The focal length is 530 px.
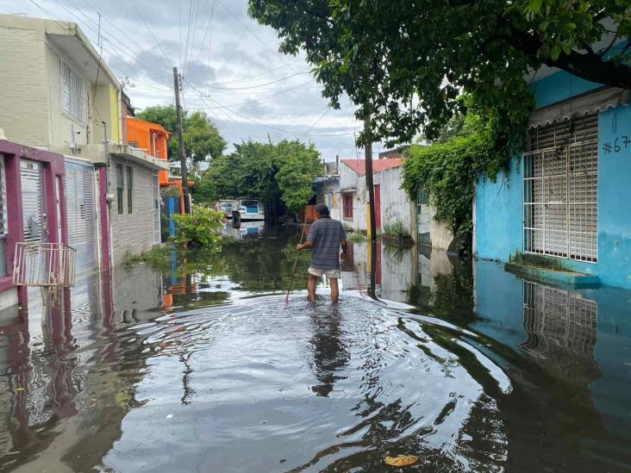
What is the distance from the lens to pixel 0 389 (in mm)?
4910

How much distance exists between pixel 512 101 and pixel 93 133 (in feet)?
45.5

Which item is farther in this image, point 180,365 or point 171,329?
point 171,329

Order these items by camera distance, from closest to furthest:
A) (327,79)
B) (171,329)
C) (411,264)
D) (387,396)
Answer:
(387,396), (171,329), (327,79), (411,264)

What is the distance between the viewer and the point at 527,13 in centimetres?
541

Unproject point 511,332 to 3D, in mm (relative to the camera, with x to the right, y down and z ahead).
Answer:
(2510, 1236, 6785)

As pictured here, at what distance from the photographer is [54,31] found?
12984 millimetres

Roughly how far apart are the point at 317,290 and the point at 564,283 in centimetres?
482

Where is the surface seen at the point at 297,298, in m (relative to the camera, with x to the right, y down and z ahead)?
(-0.31, 1.10, 9.44)

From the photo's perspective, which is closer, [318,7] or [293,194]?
[318,7]

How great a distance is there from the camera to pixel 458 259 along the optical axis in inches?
623

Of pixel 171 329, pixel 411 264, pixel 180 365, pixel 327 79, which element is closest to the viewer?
pixel 180 365

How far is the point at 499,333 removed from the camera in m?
6.75

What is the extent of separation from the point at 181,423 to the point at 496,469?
229cm

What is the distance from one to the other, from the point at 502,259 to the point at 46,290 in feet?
35.5

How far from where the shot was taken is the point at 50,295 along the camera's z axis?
10078 millimetres

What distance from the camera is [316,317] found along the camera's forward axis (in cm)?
781

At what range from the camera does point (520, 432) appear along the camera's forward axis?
384 cm

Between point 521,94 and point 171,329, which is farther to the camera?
point 521,94

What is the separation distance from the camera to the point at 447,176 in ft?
55.6

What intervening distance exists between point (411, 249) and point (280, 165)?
24.4 meters

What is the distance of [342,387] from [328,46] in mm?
7105

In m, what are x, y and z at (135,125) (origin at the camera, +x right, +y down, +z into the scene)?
(-9.73, -6.02, 28.70)
